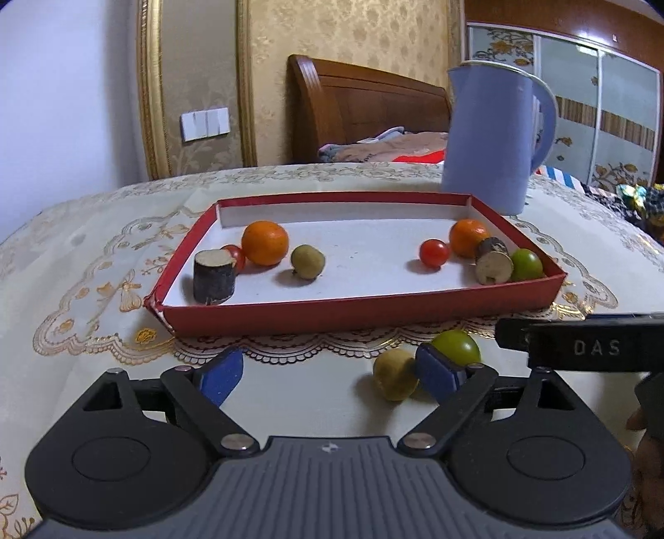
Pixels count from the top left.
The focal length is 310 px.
Q1. Compared to the tall blue kettle, is the yellowish fruit seen at 307,261 more to the left or to the right in this photo?
A1. left

Q2. left or right: which way should the green fruit seen at 526,264 move to be centred horizontally in the shot?
A2. left

Q3. Is the yellowish fruit seen at 307,261 more than 0.06 metres wide from edge to edge?
A3. No.

Q4. If the tall blue kettle is the reference, is the green fruit seen at 526,264 farther from the camera or closer?
A4. closer

Q5. Hey, can you tell me whether the tall blue kettle is closer to the camera or farther from it than the yellowish fruit seen at 307,261?
A5. farther

